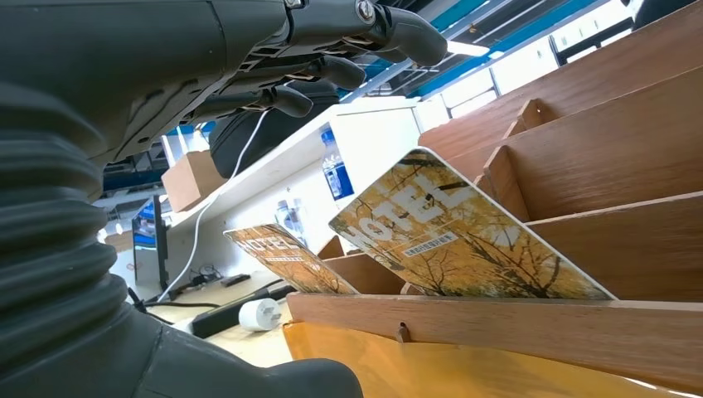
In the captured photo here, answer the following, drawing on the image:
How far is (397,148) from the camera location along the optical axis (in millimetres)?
553

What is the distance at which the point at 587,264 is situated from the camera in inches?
3.84
